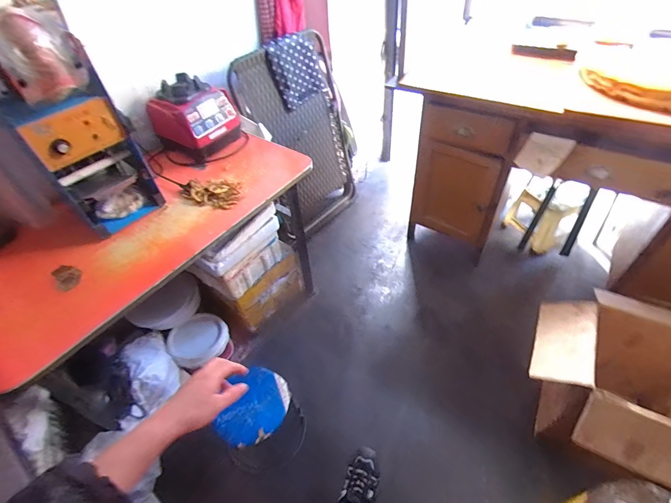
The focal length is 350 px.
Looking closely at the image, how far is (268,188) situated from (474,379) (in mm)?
1093

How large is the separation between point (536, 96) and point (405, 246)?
919 mm

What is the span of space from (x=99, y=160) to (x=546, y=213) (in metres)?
1.935

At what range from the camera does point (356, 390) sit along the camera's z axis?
1430mm

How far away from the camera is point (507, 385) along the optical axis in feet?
4.416

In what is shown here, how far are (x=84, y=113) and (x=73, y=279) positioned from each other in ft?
1.601

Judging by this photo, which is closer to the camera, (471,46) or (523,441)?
(523,441)

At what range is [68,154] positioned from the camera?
1.035 meters

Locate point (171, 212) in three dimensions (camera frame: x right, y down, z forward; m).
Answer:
(-0.551, -0.132, 1.177)

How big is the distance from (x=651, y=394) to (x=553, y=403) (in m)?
0.277

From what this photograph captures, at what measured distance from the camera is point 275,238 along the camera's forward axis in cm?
137.7

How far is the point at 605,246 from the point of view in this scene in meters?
1.773

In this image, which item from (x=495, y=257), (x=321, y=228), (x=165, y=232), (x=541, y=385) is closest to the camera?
(x=165, y=232)

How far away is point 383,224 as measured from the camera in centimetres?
210.5

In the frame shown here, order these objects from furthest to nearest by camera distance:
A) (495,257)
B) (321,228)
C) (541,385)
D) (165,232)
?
(321,228)
(495,257)
(541,385)
(165,232)

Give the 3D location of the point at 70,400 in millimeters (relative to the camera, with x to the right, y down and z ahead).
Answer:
(-790, 445, 1042)

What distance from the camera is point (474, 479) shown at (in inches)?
47.45

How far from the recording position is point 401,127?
1.992 metres

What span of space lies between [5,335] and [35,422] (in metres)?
0.345

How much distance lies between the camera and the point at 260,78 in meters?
1.569

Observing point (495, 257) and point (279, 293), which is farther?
point (495, 257)

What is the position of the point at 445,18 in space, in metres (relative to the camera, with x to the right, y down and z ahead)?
(0.448, -0.946, 1.421)
